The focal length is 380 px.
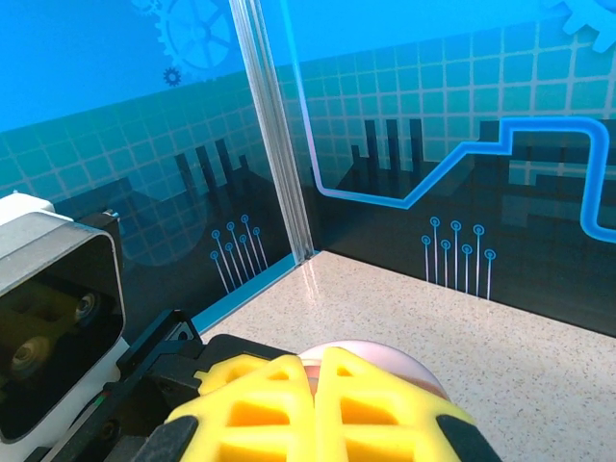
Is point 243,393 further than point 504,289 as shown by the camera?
No

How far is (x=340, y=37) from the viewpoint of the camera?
609mm

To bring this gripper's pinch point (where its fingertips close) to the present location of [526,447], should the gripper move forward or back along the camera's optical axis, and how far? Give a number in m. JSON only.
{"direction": "forward", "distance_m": 0.310}

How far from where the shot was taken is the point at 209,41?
0.669 m

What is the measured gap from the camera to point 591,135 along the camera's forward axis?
0.431 metres

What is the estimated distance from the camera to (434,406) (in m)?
0.065

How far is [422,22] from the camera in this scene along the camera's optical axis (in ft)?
1.672

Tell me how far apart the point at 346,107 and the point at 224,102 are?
23.3 centimetres

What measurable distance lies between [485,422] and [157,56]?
0.709 m

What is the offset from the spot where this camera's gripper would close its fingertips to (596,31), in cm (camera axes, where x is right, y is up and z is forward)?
(29.9, 24.7, 29.8)

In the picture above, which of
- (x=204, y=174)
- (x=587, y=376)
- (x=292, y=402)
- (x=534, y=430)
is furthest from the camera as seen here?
(x=204, y=174)

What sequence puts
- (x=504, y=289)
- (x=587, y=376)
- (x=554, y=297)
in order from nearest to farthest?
(x=587, y=376), (x=554, y=297), (x=504, y=289)

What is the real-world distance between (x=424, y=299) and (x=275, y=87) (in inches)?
19.57

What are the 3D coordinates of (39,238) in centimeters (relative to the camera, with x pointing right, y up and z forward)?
(-7.3, -0.1, 10.1)

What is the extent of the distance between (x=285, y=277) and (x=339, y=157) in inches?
10.80

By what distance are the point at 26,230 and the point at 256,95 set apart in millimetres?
701

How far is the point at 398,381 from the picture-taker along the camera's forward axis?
7.4cm

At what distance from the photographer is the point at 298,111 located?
2.453 ft

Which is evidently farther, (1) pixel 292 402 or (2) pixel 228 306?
(2) pixel 228 306

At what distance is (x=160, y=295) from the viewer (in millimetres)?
698

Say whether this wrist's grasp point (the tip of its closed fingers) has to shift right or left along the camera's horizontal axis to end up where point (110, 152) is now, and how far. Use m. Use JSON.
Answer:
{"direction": "left", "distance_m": 0.318}

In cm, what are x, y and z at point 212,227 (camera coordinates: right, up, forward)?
(-19.3, 1.4, 74.9)

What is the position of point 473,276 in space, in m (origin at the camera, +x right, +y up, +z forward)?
(0.272, -0.070, 0.624)

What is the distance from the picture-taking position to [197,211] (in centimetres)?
71.9

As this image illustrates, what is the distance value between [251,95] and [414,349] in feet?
1.835

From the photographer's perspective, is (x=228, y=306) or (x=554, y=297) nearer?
(x=554, y=297)

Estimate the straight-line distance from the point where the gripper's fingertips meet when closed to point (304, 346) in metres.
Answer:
0.533
